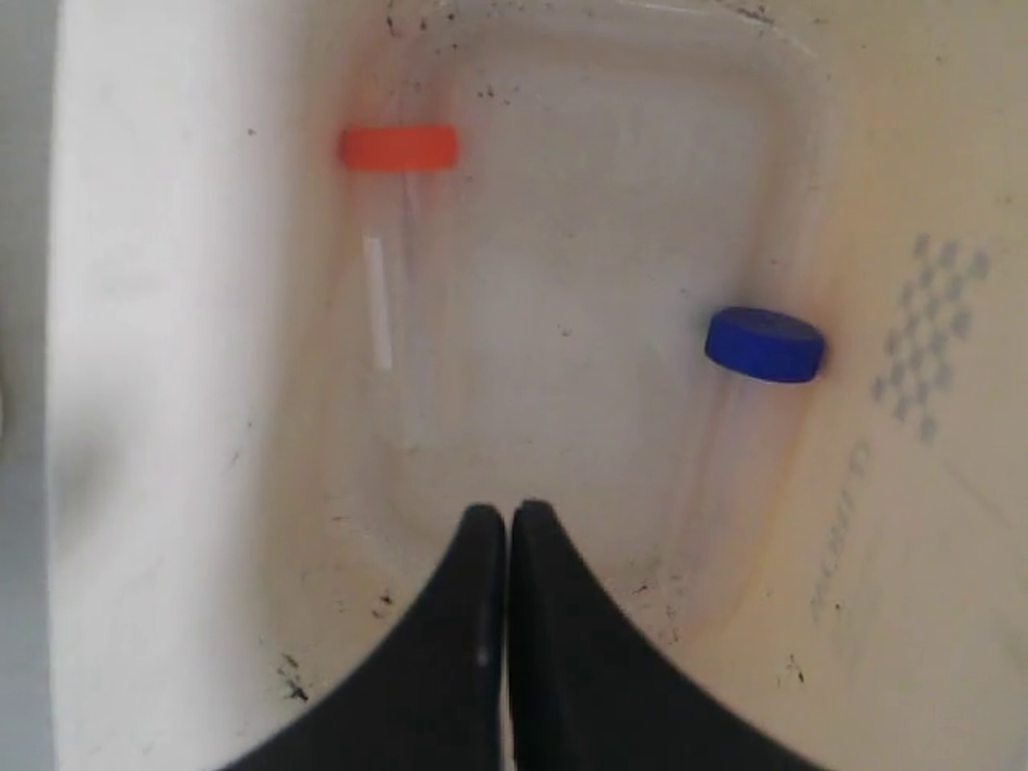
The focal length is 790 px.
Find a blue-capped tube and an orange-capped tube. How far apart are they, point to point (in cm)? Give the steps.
Blue-capped tube: at (766, 341), depth ≈ 23.5 cm
Orange-capped tube: at (399, 148), depth ≈ 23.3 cm
Gap in the image plane ≈ 12.2 cm
Depth gap = 23.5 - 23.3 = 0.2 cm
Distance = √(gap in the image plane² + depth gap²) = √(12.2² + 0.2²) = 12.2 cm
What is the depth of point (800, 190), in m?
0.248
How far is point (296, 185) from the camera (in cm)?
22.4
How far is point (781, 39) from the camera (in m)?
0.237
